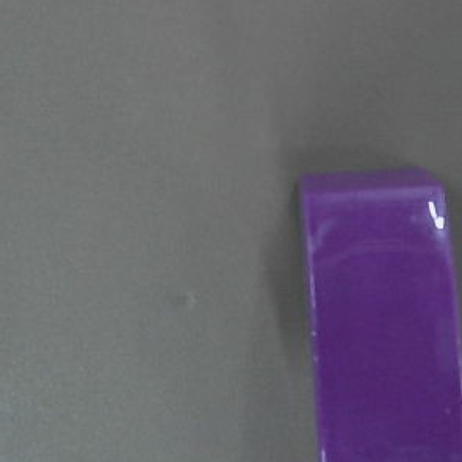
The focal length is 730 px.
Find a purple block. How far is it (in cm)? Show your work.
Position in the image: (387, 353)
Edge pixels: (313, 350), (460, 340)
Size in pixels = sqrt((460 - 313)^2 + (350 - 340)^2) = 147 px
True size ≈ 3.0 cm
Distance = focal length * true size / size in pixels = 730 * 3.0 / 147 = 14.9 cm
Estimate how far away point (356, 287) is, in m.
0.15
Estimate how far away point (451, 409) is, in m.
0.15
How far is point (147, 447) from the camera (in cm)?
18.8
